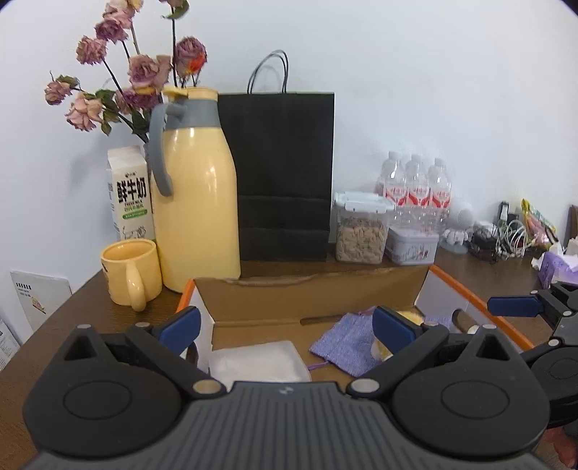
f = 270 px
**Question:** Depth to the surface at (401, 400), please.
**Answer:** 5.1 cm.

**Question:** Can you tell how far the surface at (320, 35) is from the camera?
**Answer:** 48.3 cm.

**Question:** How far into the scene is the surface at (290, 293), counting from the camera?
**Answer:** 32.7 cm.

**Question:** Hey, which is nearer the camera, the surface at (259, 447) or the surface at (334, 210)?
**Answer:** The surface at (259, 447).

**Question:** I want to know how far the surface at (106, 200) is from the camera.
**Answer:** 60.1 cm.

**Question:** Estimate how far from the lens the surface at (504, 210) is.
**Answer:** 59.7 cm.

